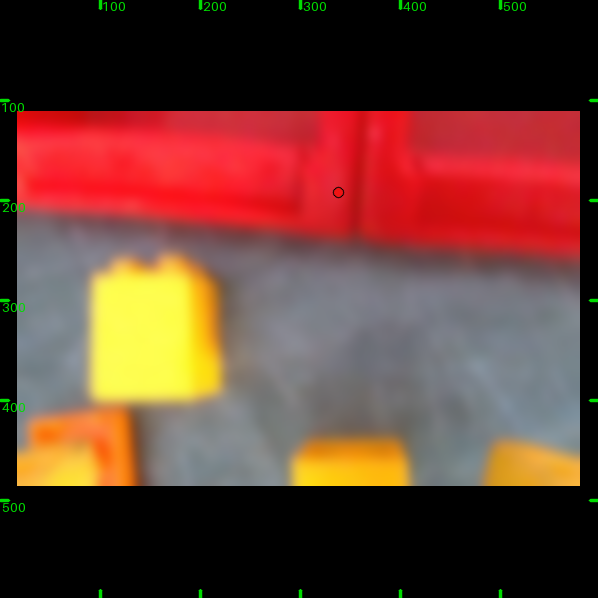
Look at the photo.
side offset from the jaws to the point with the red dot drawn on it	right: 0.013 m
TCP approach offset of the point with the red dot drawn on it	0.069 m
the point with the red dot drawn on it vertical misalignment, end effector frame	up: 0.028 m
